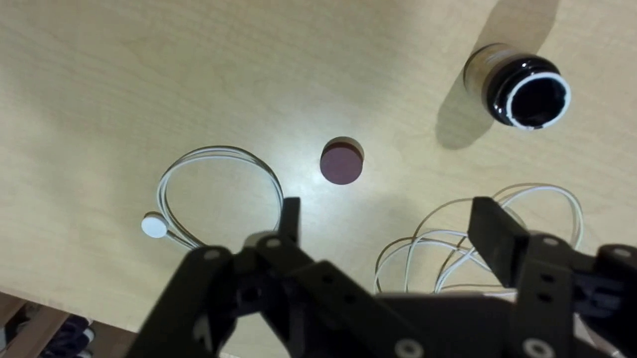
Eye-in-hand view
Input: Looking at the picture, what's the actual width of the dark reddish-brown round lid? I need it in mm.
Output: 39 millimeters
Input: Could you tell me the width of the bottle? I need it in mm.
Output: 46 millimeters
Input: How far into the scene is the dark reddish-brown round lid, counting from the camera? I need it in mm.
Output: 337 millimeters
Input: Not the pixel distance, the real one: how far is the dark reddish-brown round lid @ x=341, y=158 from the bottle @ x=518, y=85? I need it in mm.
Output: 158 millimeters
